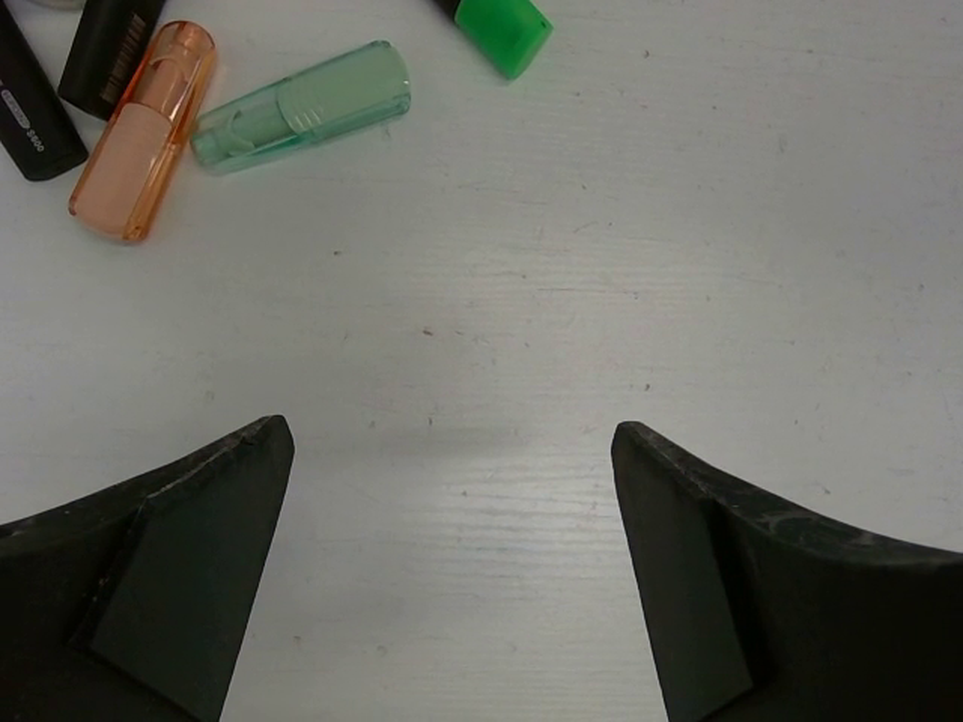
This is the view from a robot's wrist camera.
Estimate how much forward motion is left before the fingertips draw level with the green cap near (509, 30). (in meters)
About 0.153 m.

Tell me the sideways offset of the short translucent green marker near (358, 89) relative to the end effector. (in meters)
Left: 0.037 m.

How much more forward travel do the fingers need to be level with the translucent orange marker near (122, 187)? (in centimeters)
About 10.2 cm.

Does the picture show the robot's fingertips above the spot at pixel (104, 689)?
Yes.

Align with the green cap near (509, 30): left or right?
Right.

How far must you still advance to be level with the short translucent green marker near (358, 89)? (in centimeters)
About 13.7 cm.

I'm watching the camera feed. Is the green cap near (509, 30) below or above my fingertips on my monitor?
Above.

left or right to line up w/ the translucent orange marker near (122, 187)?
Left.

